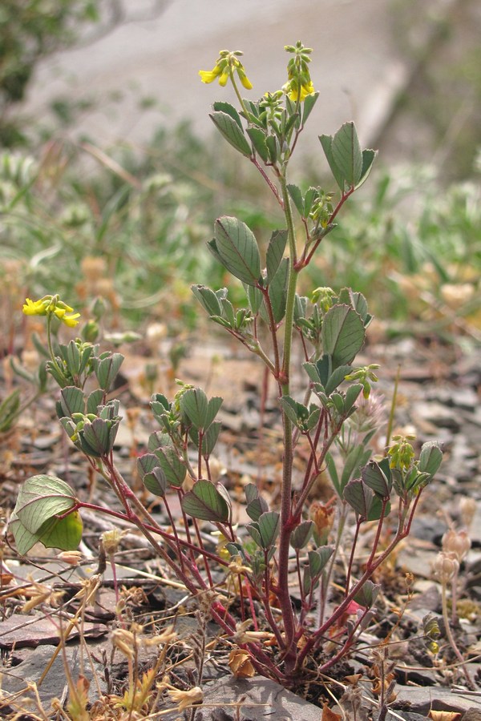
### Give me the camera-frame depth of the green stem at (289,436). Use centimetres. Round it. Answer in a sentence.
The range from the camera to the green stem at (289,436) is 43 centimetres.

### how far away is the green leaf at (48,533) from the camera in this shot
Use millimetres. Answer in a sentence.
Looking through the camera, the green leaf at (48,533) is about 439 millimetres away.

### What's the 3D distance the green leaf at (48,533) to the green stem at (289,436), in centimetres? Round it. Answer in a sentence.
A straight line from the green leaf at (48,533) to the green stem at (289,436) would be 10 centimetres long.

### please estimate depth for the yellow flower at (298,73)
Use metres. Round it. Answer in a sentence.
The estimated depth of the yellow flower at (298,73) from the camera is 0.41 metres.

